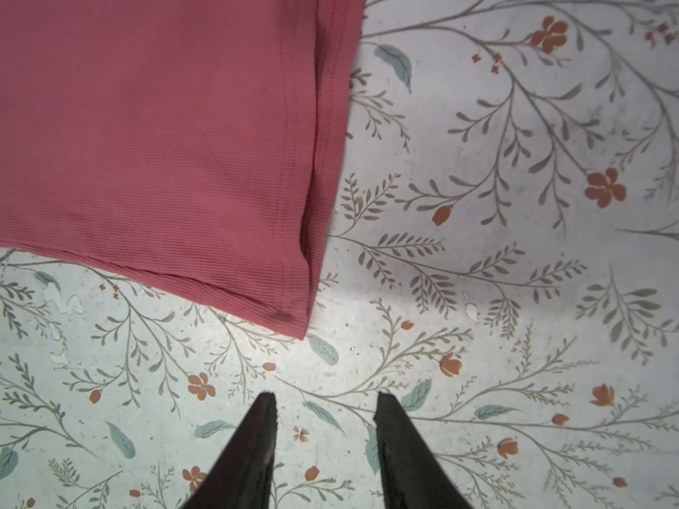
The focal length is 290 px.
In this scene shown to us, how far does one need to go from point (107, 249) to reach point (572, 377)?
10.89 inches

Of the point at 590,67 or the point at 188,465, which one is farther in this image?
the point at 188,465

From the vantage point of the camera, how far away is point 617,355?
159 mm

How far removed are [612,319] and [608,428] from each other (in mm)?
58

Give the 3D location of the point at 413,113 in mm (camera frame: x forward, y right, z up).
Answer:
(150, 38, 69)

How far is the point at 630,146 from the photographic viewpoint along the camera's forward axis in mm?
145

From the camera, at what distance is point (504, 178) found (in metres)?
0.151

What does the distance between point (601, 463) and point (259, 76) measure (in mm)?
275

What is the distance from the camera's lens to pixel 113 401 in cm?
18.7

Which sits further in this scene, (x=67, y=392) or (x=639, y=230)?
(x=67, y=392)

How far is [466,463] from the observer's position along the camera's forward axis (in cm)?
17.4

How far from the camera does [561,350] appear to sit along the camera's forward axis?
0.528 feet

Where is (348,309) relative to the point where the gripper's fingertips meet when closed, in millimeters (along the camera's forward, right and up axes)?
(72, 10, 18)

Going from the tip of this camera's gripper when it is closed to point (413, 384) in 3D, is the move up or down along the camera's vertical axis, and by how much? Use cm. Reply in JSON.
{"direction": "down", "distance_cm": 2.2}

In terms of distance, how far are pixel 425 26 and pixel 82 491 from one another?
0.356m

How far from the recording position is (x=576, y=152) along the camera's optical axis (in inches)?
5.79

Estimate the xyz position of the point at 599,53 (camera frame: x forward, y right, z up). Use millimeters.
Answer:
(140, 125, 91)

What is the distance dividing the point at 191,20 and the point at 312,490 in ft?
0.882

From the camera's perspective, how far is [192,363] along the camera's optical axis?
0.179m

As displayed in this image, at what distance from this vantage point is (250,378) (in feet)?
0.582

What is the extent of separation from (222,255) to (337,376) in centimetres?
9.6

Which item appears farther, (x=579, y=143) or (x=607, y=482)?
(x=607, y=482)

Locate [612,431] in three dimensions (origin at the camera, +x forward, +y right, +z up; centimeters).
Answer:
(16.5, 14.9, -9.1)

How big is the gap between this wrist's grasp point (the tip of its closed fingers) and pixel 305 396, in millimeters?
89

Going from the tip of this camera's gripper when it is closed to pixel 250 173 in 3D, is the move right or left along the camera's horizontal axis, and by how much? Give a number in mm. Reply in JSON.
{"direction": "left", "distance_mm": 45}
